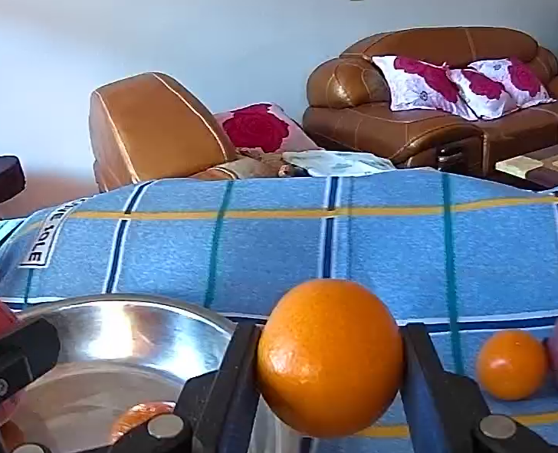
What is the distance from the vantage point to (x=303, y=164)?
1.509 meters

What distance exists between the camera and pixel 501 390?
201 millimetres

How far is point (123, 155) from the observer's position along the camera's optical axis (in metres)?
1.182

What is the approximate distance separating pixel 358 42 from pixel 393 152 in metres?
1.063

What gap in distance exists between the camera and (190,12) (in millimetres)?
2268

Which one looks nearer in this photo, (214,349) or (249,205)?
(214,349)

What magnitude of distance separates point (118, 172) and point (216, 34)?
1.335 metres

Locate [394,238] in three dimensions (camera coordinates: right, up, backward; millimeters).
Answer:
(74, -8, -297)

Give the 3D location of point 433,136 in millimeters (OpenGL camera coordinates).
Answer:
(671, 393, -1954)

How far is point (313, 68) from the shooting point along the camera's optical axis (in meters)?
2.651

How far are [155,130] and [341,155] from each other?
2.205ft

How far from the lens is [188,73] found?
237.0 centimetres

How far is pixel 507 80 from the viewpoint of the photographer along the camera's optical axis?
8.193 feet

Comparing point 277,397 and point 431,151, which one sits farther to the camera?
point 431,151

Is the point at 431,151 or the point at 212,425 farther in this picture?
the point at 431,151

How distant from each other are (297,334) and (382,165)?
152.8 centimetres

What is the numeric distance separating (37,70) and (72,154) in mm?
473

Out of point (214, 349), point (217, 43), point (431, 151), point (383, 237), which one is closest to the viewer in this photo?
point (214, 349)

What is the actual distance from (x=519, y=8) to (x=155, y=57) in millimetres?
2859

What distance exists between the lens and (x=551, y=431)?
0.179 metres

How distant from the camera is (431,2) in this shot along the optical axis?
2.823 meters

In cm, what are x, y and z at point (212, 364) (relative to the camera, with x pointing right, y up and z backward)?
(-3.6, -7.2, -24.0)

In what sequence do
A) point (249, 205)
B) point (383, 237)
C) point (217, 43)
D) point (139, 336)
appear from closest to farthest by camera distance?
point (139, 336) → point (383, 237) → point (249, 205) → point (217, 43)
